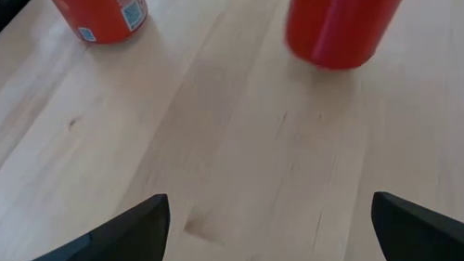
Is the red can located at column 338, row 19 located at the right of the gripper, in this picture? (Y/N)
Y.

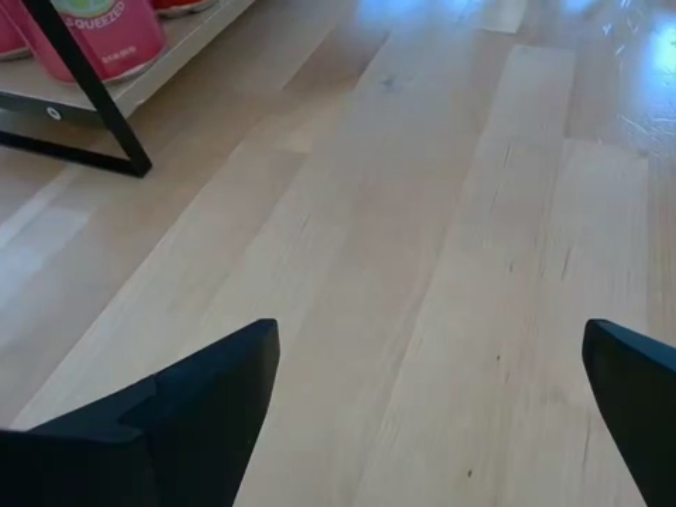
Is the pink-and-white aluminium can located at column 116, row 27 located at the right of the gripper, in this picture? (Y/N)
N.

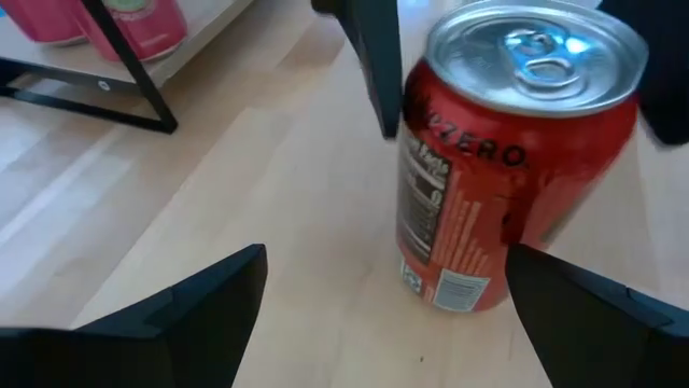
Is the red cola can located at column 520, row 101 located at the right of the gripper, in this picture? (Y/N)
Y.

